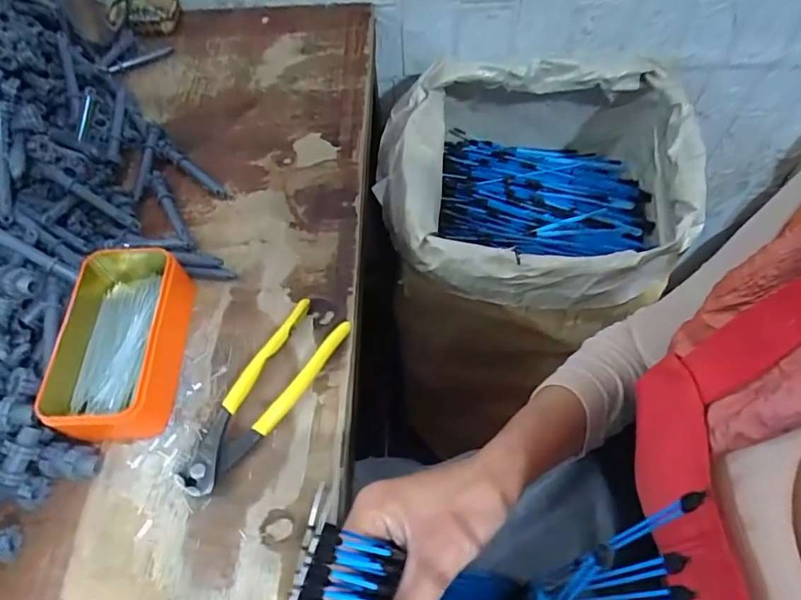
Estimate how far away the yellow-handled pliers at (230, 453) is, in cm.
39.0
